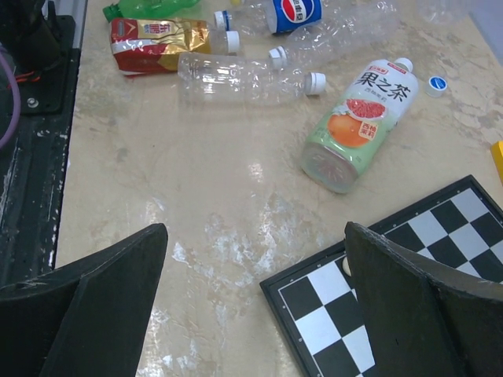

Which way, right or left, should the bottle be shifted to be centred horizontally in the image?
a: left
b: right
a
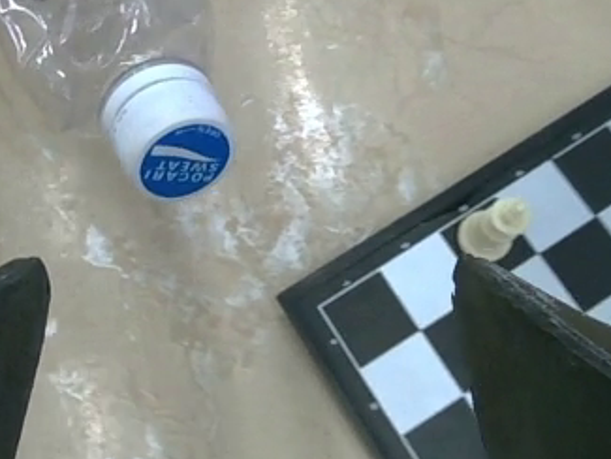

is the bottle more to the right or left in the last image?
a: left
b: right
a
